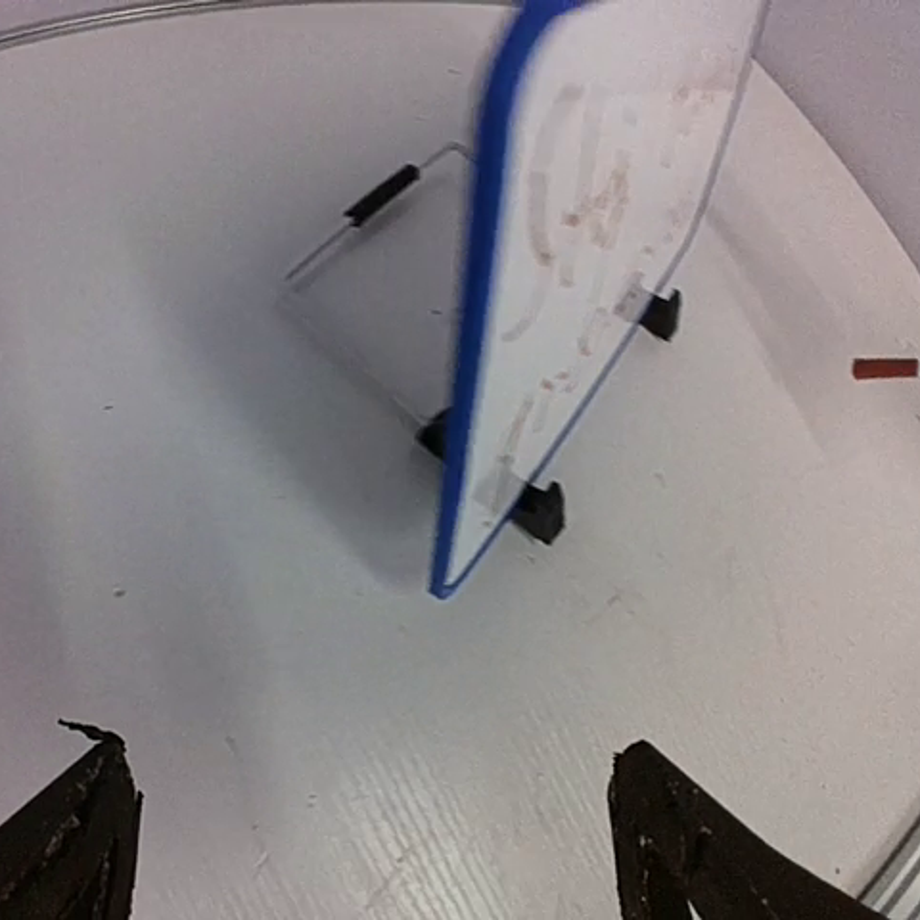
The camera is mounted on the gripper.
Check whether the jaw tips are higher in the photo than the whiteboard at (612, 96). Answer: No.
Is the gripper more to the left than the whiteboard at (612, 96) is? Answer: yes
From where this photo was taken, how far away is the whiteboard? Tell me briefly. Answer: About 121 millimeters from the camera.
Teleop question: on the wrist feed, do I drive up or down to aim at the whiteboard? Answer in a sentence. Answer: Move up in the image.
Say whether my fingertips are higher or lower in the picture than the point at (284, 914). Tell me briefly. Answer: In the picture, the fingertips appear higher than the point at (284, 914).
